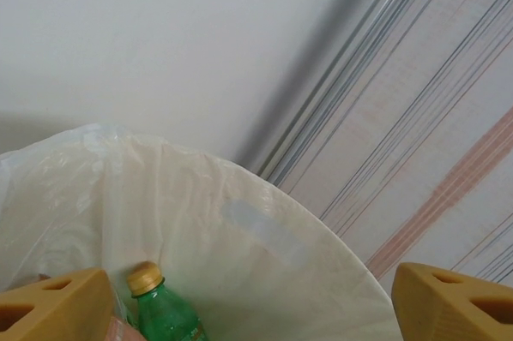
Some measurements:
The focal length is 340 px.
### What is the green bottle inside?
The green bottle is inside a bin lined with a pale plastic bag.

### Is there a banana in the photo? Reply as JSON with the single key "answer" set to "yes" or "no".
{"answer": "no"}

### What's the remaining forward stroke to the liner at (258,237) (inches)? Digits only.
7.0

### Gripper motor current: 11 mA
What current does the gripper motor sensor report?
The gripper motor current is reported as 11 mA.

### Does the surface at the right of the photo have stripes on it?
Yes, the surface at the right has stripes on it.

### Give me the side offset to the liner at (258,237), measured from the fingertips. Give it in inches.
0.4 to the right

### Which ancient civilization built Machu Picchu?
Machu Picchu was built by the Inca.

